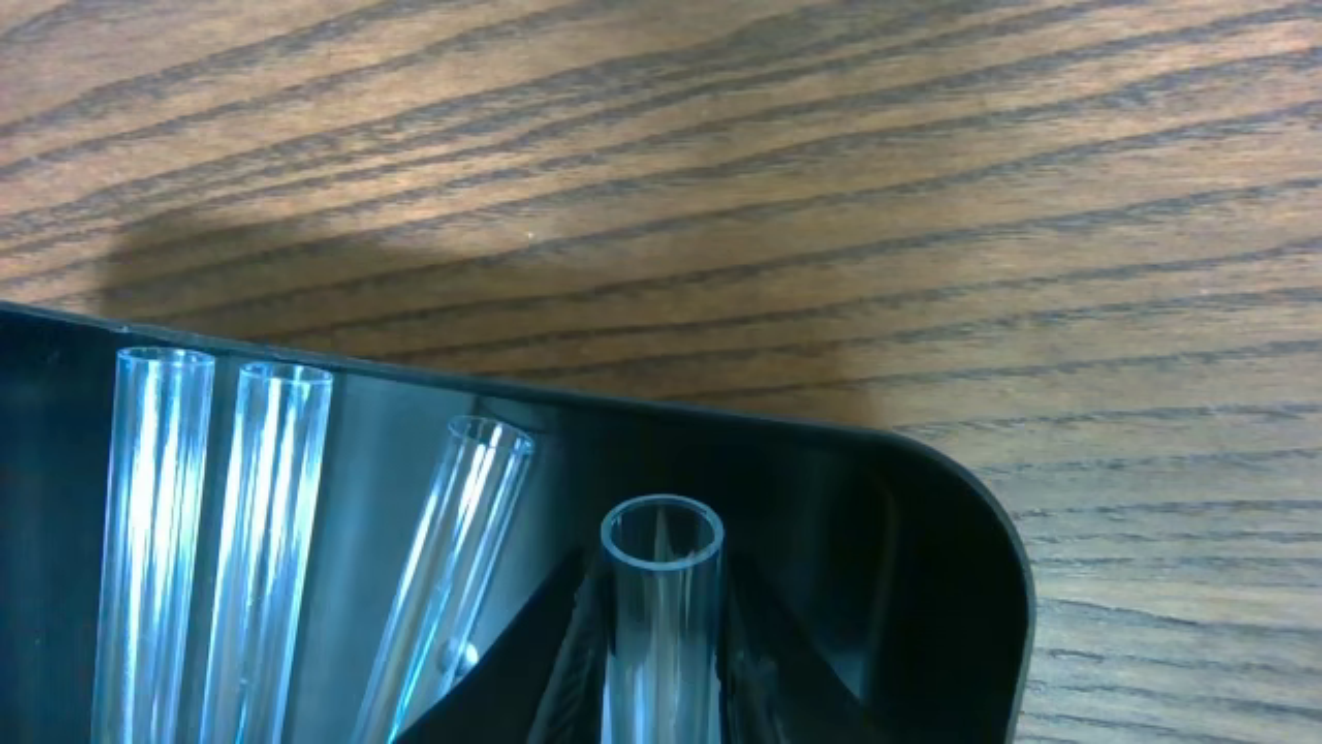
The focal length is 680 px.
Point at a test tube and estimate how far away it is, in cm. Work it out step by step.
Location: (420, 664)
Edge pixels: (403, 574), (482, 599)
Size in the image = √((482 − 403)² + (599 − 574)²) = 83 px
Real size ≈ 1.8 cm
Distance from the camera = focal length × real size / size in the image = 680 × 1.8 / 83 = 14.7 cm
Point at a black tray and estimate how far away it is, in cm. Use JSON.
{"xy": [874, 530], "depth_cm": 12.7}
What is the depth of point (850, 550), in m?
0.128
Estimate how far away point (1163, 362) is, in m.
0.119
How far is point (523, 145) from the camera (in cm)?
13.6
